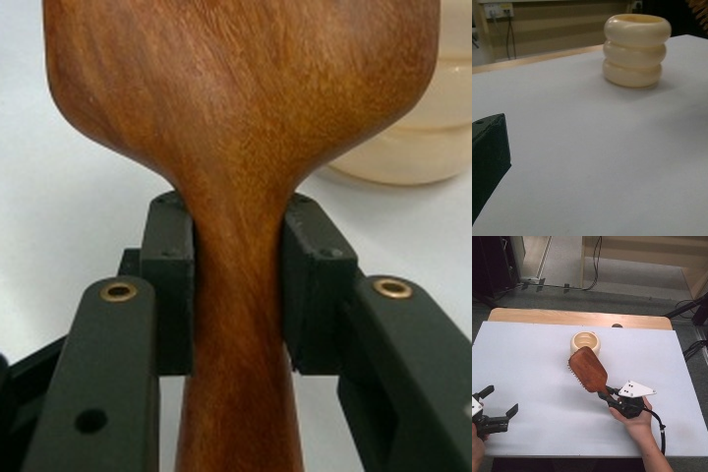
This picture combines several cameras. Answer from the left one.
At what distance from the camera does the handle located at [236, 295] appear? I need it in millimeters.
The handle located at [236, 295] sits about 82 mm away.
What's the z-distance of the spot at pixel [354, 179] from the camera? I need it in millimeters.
That's 229 mm.
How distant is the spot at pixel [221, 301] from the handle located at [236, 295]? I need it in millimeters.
Straight line: 3 mm.
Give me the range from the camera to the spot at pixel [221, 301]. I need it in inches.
Looks like 3.2 in.
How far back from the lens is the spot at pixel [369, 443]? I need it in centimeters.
About 6.9 cm.
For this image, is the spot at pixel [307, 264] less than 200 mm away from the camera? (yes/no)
yes
